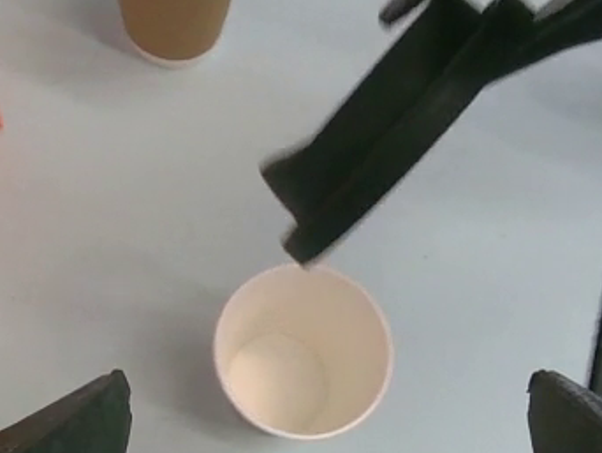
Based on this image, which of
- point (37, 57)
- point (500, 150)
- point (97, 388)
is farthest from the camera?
point (500, 150)

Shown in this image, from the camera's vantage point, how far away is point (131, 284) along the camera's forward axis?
0.416m

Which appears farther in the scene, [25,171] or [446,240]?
[446,240]

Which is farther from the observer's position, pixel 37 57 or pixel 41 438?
pixel 37 57

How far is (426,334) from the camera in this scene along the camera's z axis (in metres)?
0.443

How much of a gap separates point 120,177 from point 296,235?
0.984ft

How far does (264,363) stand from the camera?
406 millimetres

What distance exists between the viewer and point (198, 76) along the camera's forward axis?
486 millimetres

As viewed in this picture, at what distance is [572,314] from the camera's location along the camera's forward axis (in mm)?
473

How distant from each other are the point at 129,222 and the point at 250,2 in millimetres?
196

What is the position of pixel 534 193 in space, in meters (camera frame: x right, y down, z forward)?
(0.173, -0.024, 0.508)

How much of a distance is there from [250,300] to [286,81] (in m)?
0.204

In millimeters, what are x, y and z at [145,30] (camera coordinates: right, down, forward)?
(-97, -121, 453)

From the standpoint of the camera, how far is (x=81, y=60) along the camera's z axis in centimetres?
47.3

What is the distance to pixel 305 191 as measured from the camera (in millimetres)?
166

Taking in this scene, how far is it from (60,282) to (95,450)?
0.300 m

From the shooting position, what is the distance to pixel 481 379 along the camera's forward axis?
0.438m

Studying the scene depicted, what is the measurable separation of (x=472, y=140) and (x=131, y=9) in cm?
25.1

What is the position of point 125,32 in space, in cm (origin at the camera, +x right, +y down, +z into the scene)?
(-11.8, -12.9, 48.8)

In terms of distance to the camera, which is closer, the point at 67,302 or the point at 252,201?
the point at 67,302

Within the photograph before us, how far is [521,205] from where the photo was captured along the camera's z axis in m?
0.502

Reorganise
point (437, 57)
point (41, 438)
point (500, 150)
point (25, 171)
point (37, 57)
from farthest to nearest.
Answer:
point (500, 150) > point (37, 57) > point (25, 171) > point (437, 57) > point (41, 438)

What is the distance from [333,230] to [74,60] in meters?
0.363
